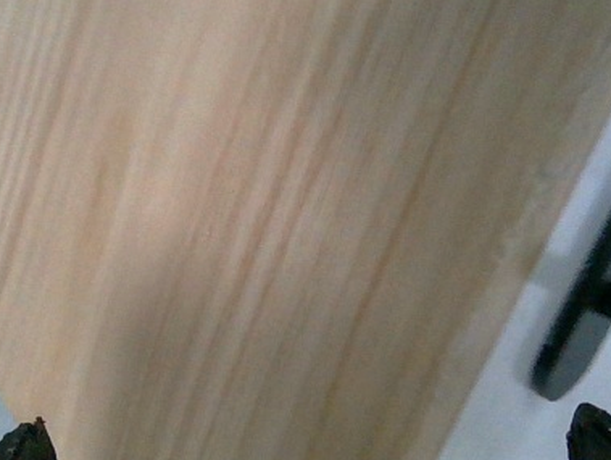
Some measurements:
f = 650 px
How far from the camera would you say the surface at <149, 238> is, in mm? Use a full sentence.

The camera sees the surface at <149, 238> at a depth of 139 millimetres.

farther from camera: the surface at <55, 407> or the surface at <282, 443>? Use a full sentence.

Between the surface at <55, 407> and the surface at <282, 443>, the one lying at greater depth is the surface at <55, 407>.

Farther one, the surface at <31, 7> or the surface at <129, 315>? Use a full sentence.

Of the surface at <31, 7> and the surface at <129, 315>, the more distant from the viewpoint is the surface at <31, 7>.

